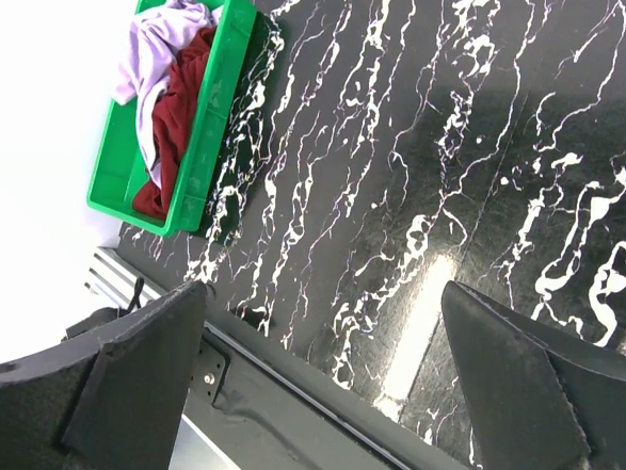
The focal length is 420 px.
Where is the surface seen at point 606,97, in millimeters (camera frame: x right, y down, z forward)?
(248, -116, 341)

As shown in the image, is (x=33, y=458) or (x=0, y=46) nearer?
(x=33, y=458)

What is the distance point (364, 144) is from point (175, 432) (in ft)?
1.317

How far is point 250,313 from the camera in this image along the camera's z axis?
54.4 centimetres

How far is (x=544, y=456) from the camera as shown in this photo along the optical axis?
8.0cm

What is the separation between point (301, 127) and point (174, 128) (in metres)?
0.162

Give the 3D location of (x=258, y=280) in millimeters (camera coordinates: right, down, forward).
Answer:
(-70, 59, 544)

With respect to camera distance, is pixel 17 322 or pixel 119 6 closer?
pixel 119 6

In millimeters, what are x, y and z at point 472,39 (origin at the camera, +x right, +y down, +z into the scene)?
(163, -199, 418)

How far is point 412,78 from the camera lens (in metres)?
0.452

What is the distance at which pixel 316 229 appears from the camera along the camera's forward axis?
50.0cm

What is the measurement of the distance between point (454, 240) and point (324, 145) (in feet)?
0.660

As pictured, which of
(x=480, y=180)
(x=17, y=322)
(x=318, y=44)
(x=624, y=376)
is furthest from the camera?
(x=17, y=322)

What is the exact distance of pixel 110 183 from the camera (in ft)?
2.375

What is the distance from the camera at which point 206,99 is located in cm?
56.8

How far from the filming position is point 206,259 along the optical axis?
0.609 m

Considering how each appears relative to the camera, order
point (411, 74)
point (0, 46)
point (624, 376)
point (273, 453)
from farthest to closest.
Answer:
point (0, 46), point (273, 453), point (411, 74), point (624, 376)

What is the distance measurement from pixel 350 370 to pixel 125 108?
577 millimetres

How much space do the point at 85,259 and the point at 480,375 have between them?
0.824 m

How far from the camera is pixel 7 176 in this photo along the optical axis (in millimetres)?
654

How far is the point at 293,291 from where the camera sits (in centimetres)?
50.7

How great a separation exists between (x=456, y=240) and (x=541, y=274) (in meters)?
0.080

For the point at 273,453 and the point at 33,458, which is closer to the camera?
the point at 33,458
